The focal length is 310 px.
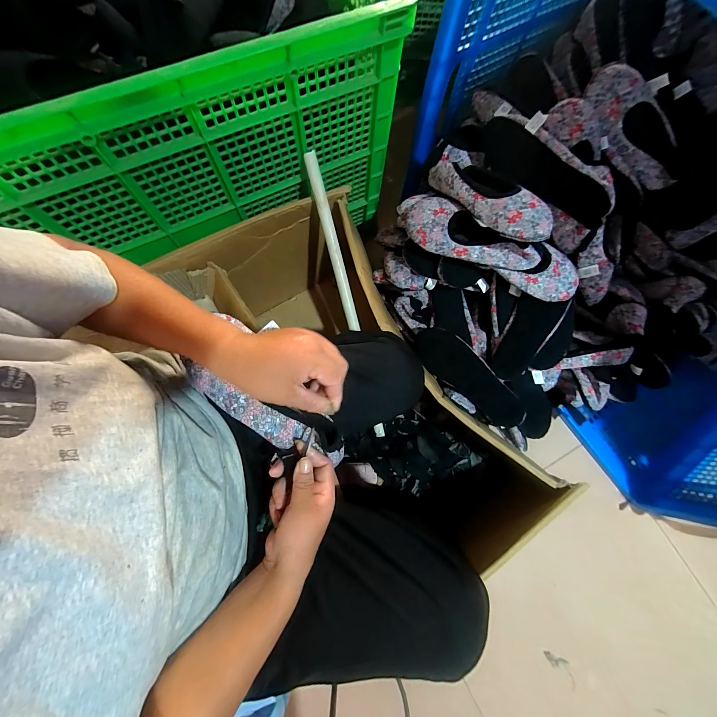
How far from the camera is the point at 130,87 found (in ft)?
1.281

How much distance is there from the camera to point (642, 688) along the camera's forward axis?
0.707m

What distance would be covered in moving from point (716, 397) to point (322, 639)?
1.163 meters

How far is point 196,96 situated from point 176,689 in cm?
67.6

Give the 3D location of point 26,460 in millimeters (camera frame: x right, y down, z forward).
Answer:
(-204, 63, 192)

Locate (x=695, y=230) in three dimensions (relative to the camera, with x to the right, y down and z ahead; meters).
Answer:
(0.758, -0.289, 0.702)

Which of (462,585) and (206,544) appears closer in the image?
(206,544)

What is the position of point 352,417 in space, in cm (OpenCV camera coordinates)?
(-0.9, 9.0, 47.8)

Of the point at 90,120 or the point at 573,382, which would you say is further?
the point at 573,382

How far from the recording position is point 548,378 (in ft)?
2.398

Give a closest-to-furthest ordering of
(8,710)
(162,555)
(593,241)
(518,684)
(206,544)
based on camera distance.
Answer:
(8,710)
(162,555)
(206,544)
(593,241)
(518,684)

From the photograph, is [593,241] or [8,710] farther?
[593,241]

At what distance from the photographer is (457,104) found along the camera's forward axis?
0.700 meters

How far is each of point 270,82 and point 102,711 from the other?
2.276 feet

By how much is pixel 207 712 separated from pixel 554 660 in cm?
81.7

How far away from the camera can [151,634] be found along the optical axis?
0.234 meters

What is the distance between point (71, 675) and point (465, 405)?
60.1 centimetres

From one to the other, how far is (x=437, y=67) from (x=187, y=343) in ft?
2.227

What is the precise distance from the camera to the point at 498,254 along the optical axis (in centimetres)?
58.7

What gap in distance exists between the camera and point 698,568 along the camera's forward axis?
76.2 cm

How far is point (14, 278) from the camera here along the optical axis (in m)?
0.222

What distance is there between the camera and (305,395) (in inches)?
12.30

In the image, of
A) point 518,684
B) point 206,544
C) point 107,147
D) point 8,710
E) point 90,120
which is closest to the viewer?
point 8,710
